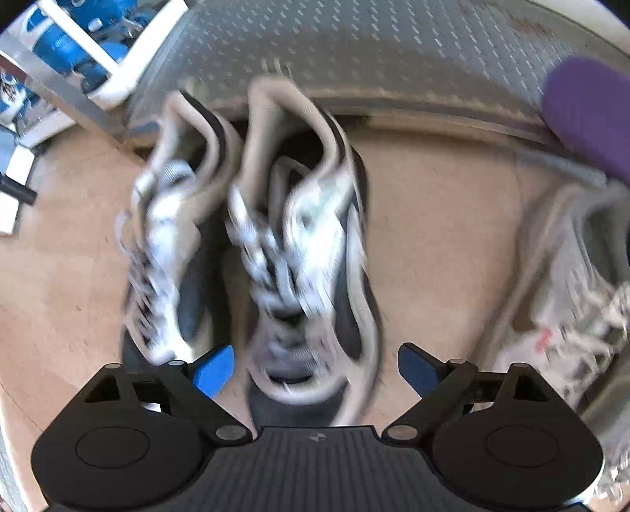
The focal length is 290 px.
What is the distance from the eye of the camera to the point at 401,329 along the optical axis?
0.219 meters

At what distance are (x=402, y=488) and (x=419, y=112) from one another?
232 mm

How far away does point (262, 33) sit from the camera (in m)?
0.239

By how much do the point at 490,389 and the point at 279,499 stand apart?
71 millimetres

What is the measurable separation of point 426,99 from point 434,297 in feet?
0.522

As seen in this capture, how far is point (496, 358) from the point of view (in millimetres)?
166

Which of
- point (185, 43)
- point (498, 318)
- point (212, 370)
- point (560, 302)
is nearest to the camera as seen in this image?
point (212, 370)

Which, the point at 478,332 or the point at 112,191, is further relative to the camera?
the point at 112,191

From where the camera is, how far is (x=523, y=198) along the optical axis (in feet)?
0.691

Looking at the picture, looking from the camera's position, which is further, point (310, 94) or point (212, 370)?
point (310, 94)

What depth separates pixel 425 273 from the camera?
22.1 cm

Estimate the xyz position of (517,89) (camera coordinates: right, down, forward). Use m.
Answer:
(0.179, -0.162, 0.179)

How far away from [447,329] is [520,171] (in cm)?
16.2

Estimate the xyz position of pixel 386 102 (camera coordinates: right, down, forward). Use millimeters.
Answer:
(54, -132, 199)

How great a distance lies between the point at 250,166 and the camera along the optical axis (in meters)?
0.170

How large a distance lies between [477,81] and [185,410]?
0.953 feet

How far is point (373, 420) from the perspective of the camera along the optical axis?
212mm

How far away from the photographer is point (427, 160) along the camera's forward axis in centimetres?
23.4

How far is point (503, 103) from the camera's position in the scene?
0.180m

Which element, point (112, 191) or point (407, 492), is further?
point (112, 191)

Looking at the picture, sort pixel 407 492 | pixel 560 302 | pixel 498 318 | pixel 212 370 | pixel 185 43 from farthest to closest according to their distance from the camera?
pixel 185 43, pixel 498 318, pixel 560 302, pixel 212 370, pixel 407 492

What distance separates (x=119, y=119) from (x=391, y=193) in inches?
12.92

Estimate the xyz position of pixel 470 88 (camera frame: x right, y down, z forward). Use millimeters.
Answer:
(128, -153, 187)
